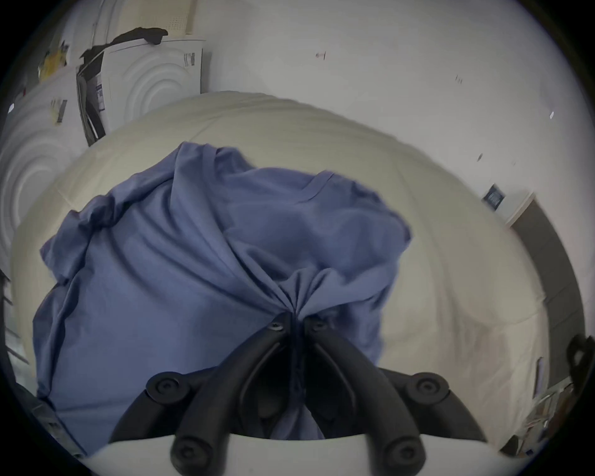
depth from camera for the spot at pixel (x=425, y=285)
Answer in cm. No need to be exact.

17 centimeters, roughly.

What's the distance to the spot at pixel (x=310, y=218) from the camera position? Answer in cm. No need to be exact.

That's 17 centimeters.

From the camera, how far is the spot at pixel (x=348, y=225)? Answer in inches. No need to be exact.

Roughly 6 inches.

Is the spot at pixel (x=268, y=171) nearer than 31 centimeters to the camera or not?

yes

